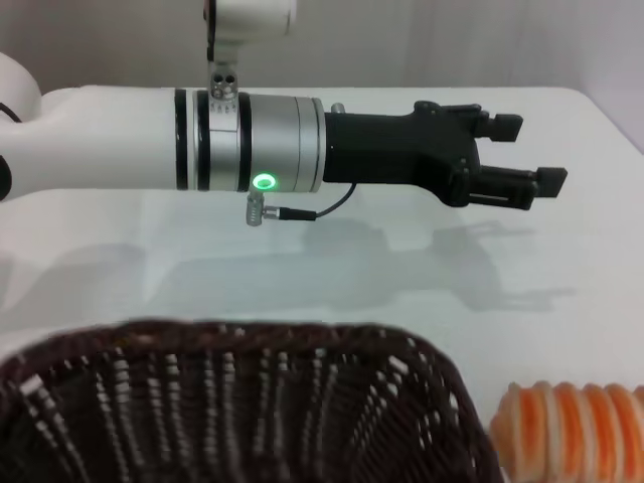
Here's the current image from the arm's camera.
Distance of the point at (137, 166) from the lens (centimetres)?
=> 32.7 centimetres
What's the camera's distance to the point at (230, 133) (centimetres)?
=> 32.5 centimetres
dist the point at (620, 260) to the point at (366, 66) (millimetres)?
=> 491 millimetres
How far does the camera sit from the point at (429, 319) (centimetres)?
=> 47.3 centimetres
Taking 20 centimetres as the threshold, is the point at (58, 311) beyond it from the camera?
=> yes
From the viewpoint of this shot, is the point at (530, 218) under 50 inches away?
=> yes
